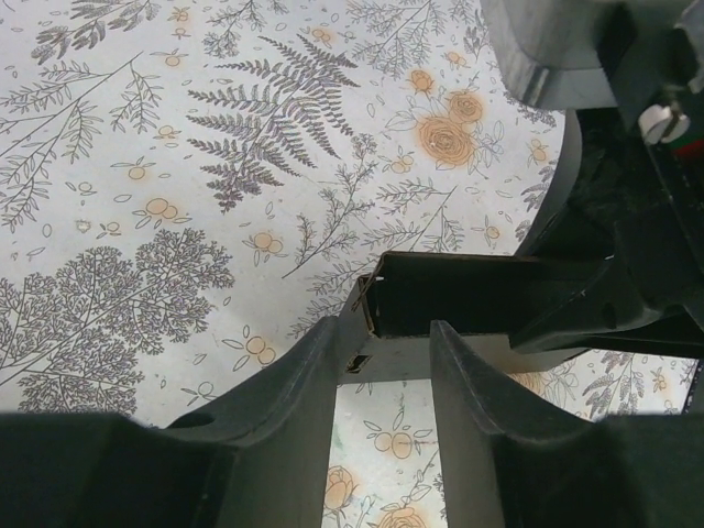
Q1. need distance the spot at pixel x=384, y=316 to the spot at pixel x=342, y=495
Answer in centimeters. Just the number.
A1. 10.4

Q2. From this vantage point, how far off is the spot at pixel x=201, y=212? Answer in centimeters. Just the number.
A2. 27.4

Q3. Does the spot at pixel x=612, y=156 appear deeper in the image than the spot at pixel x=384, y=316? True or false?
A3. false

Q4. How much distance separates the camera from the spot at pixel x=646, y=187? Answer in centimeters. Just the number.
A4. 14.9

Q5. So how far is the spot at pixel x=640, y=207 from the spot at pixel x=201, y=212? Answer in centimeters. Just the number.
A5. 21.9

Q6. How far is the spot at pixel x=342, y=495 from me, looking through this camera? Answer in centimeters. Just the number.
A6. 22.7

